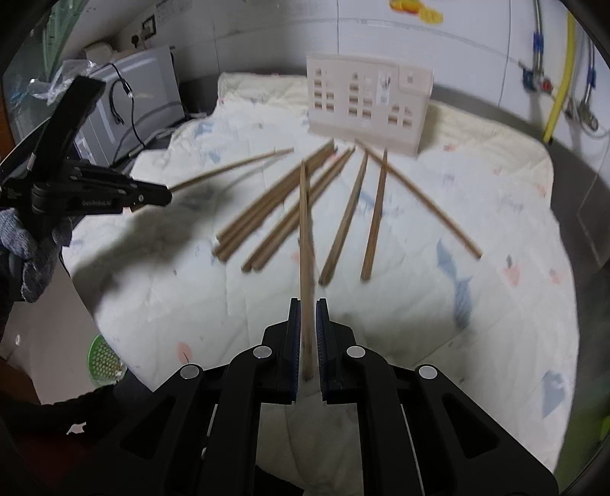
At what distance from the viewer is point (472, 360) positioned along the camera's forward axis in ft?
0.417

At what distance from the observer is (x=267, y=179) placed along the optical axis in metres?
0.281

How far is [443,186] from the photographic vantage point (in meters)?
0.265

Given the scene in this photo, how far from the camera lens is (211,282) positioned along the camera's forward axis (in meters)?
0.183

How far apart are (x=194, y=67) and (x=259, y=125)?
36.8 cm

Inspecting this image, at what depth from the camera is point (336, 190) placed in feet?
0.844

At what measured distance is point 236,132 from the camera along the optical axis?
1.311 ft

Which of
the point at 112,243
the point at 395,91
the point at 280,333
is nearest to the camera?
the point at 280,333

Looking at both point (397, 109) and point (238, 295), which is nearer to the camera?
point (238, 295)

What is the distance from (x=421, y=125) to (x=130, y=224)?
0.420 metres

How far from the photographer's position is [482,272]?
17.6cm

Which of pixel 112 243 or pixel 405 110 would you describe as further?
pixel 405 110

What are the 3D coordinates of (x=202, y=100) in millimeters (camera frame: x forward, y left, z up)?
(537, 305, 423)

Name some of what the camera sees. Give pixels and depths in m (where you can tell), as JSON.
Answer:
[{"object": "green strainer", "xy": [103, 358]}, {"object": "holder", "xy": [366, 103], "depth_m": 0.288}]

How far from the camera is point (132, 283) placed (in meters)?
0.182

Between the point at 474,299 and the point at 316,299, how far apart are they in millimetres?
136

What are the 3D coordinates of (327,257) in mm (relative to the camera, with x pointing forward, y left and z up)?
(193, -17, -9)

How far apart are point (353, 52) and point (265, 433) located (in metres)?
0.550
